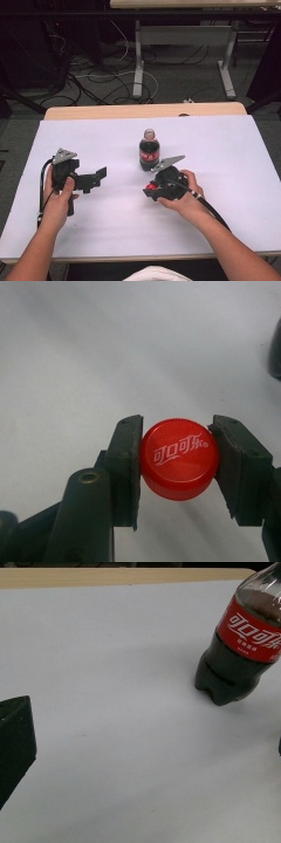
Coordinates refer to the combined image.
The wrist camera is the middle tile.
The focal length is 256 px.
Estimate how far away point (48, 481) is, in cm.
14.3
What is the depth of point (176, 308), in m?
0.190
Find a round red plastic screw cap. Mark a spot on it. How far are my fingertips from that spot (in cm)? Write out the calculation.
Where the fingertips would meet: at (175, 436), depth ≈ 11.2 cm
Round red plastic screw cap: at (178, 459), depth ≈ 8.7 cm
Ahead = object depth − fingertip depth = 8.7 − 11.2 = -2.5 cm
Right of the fingertips ≈ -0.1 cm
Down from the fingertips ≈ 0.7 cm
Straight-line distance = √(ahead² + right² + down²) = √((-2.5)² + (-0.1)² + 0.7²) = 2.6 cm
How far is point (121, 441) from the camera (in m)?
0.082
